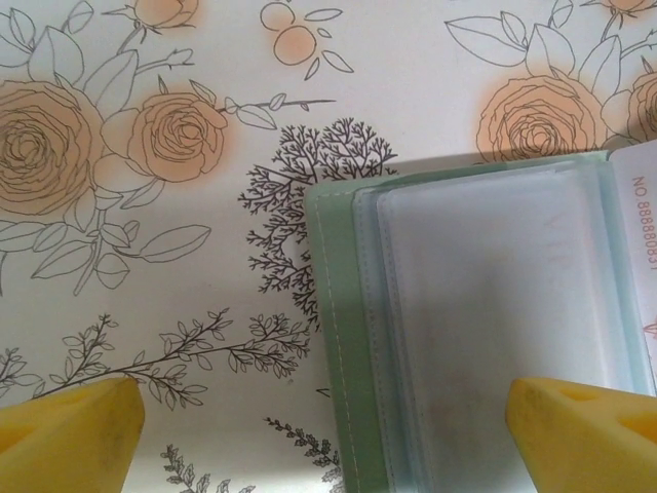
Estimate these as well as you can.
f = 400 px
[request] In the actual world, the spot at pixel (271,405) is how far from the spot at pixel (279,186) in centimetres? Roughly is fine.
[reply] I get 6 centimetres.
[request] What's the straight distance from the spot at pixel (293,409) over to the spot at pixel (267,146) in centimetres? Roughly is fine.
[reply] Straight line: 7 centimetres.
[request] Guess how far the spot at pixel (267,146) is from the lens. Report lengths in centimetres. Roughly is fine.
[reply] That's 11 centimetres.
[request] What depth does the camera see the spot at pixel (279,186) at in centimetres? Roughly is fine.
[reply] About 11 centimetres from the camera.
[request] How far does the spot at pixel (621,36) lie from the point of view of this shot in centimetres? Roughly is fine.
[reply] The spot at pixel (621,36) sits about 12 centimetres away.
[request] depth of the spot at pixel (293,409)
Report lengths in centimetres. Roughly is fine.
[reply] That's 11 centimetres.
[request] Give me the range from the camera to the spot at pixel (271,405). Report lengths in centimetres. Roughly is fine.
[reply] Maybe 11 centimetres.
